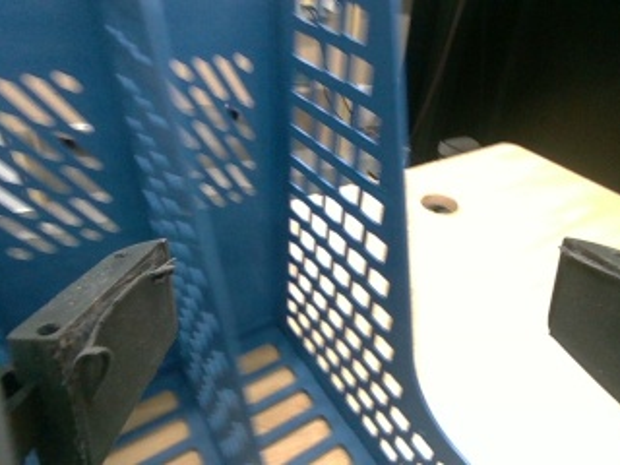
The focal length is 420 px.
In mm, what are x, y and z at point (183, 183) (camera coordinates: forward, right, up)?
(141, -42, 16)

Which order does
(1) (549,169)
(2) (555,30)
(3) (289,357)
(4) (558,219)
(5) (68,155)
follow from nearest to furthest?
1. (5) (68,155)
2. (3) (289,357)
3. (4) (558,219)
4. (1) (549,169)
5. (2) (555,30)

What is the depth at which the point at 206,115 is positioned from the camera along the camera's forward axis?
0.22m

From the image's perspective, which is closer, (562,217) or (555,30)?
(562,217)

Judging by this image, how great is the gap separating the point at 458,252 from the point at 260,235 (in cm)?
25.7

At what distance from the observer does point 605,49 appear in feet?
3.96

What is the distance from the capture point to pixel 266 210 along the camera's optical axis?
27.0cm

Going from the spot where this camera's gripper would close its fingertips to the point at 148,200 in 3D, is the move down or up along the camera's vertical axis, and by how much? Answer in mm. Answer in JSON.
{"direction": "up", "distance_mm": 23}

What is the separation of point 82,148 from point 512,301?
0.37m

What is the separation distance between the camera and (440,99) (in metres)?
1.51

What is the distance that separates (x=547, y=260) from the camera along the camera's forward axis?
1.462 ft

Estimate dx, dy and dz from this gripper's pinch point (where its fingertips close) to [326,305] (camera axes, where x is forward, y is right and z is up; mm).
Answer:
(150, -1, -38)

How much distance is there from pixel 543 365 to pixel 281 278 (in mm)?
227

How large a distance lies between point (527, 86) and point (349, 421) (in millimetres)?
1528

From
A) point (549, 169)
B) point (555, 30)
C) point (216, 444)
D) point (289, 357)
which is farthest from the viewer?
point (555, 30)

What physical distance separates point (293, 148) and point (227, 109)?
0.04 m

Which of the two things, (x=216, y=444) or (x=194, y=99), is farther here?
(x=216, y=444)

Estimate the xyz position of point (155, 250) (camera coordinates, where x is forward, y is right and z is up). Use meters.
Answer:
(0.087, -0.032, -0.004)

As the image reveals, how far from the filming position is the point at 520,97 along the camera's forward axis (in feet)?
4.92

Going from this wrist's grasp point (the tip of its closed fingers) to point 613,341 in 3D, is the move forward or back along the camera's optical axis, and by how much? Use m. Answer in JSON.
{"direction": "back", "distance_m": 0.039}

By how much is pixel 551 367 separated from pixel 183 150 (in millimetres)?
342

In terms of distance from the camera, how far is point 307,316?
290 millimetres

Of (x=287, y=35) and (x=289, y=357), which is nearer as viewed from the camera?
(x=287, y=35)

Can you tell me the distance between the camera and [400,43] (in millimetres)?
152

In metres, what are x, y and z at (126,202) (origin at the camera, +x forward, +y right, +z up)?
(0.218, -0.094, 0.015)

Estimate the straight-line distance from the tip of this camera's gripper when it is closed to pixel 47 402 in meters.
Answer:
0.07

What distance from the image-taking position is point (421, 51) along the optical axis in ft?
4.77
